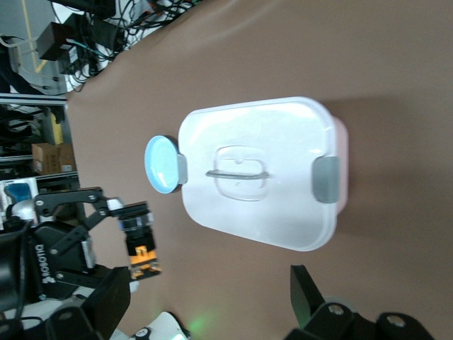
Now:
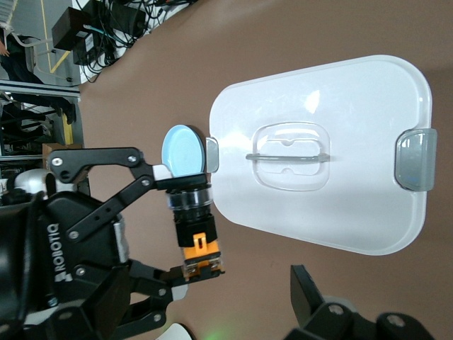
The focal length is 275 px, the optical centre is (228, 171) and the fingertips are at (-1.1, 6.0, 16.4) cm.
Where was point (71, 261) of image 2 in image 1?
[53, 269]
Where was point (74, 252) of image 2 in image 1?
[55, 263]
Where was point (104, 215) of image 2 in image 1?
[74, 237]
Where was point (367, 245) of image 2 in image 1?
[296, 243]
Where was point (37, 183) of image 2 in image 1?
[28, 211]
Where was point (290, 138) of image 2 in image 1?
[240, 158]
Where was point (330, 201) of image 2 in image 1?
[269, 209]
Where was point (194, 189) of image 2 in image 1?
[138, 215]
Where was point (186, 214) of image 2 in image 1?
[133, 233]
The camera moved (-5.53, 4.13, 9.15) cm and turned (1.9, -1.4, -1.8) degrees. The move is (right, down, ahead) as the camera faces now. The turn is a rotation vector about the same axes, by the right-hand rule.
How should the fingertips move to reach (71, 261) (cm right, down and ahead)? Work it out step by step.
In image 1: (53, 269)
Lens distortion: too large to triangulate
Depth ≈ 18.0 cm
Right of the camera ≈ -10.4 cm
Down from the camera ≈ 6.0 cm
From the fingertips = (right, down, depth) − fingertips = (-10.4, 6.0, 18.0) − (-1.1, 6.0, 16.4) = (-9.3, 0.0, 1.6) cm
Would closing now pinch that exact spot? no
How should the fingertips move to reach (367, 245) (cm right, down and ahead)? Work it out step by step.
In image 1: (296, 243)
Lens distortion: small
Corrected for the turn = (296, 243) rotated by (-1.9, 1.4, 1.8) degrees = (301, 256)
Shift in x = 301 − 367 = -66 px
Pixels from centre = 301 − 228 = 73 px
Depth = (focal length × move right − pixels from centre × move ahead) ÷ shift = (275 × (-5.53) − 73 × 9.15) ÷ (-66) = (-1520.75 − 667.95) ÷ (-66) = -2188.7 ÷ (-66) = 33.2 cm
Right of the camera ≈ 17.0 cm
Down from the camera ≈ 9.1 cm
From the fingertips = (right, down, depth) − fingertips = (17.0, 9.1, 33.2) − (-1.1, 6.0, 16.4) = (18.1, 3.1, 16.8) cm
Would closing now pinch that exact spot? no
